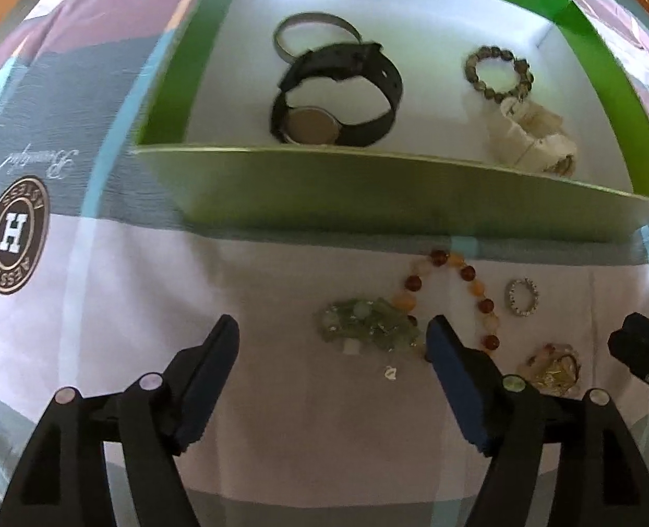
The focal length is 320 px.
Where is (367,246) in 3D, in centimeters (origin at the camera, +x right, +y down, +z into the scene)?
(2.1, -0.8, 15.6)

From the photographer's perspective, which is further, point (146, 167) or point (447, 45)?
point (447, 45)

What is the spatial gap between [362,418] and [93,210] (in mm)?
183

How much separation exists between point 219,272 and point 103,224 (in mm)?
77

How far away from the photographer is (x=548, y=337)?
0.15 metres

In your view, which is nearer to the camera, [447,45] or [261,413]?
[261,413]

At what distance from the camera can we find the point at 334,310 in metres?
0.15

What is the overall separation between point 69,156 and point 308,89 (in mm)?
167

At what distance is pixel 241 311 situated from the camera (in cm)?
14.6

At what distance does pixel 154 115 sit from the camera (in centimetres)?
8.8

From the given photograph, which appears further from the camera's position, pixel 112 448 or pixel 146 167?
pixel 112 448

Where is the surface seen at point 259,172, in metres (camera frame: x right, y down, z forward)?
(-0.021, -0.028, 0.096)

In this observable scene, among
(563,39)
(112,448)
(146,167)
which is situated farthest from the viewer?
(563,39)

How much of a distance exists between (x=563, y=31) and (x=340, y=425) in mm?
351

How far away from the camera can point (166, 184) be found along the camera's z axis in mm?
104

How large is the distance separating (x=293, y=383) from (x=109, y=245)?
121mm

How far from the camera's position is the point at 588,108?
169 mm

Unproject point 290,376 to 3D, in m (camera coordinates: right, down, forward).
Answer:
(-0.016, 0.052, 0.141)

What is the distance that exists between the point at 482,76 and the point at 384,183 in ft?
0.57

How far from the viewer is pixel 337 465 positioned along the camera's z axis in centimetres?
13.3

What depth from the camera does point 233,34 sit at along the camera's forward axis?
159 millimetres

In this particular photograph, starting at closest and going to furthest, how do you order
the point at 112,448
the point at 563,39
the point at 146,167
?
the point at 146,167, the point at 112,448, the point at 563,39

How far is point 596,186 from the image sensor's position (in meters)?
0.09
